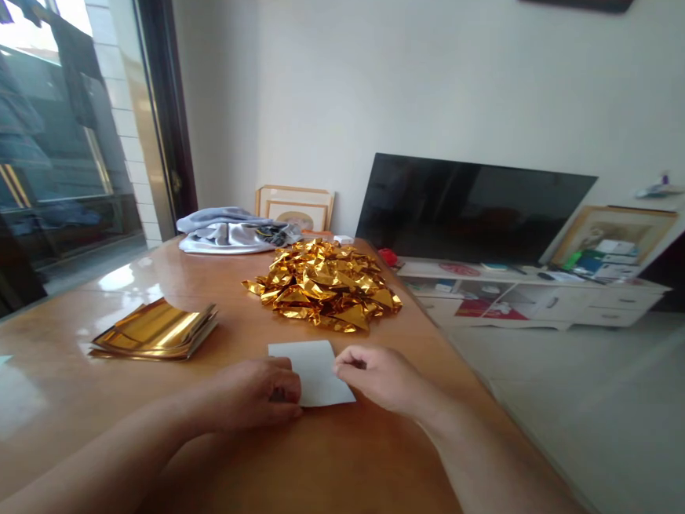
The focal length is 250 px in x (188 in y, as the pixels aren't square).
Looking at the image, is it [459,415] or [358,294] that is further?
[358,294]

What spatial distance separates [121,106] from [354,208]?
122.0 centimetres

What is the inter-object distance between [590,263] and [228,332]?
2.469 m

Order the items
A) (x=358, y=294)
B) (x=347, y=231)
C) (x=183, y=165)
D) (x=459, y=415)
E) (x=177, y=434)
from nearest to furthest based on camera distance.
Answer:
(x=177, y=434), (x=459, y=415), (x=358, y=294), (x=183, y=165), (x=347, y=231)

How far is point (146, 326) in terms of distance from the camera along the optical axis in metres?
0.377

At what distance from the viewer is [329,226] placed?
1663 millimetres

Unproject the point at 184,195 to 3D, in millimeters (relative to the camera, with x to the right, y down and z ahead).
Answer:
(-847, -440, 1292)

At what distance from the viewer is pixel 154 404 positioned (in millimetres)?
202

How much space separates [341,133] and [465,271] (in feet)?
4.425

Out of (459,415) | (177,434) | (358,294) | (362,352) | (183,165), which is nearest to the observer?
(177,434)

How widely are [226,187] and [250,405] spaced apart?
1.634 metres

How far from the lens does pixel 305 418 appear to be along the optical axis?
0.288 metres

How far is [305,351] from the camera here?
1.269ft

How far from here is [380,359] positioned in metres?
0.288

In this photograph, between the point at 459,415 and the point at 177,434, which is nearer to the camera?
the point at 177,434

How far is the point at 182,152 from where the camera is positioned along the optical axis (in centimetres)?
117.1

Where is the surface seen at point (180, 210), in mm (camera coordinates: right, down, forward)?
(-875, -333, 1298)

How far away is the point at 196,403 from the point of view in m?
0.213

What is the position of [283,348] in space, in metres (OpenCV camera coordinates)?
(-0.096, 0.197, 0.389)

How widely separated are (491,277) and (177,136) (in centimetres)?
199.2

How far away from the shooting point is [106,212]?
1.470m

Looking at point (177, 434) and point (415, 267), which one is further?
point (415, 267)

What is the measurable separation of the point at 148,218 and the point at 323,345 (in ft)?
5.020
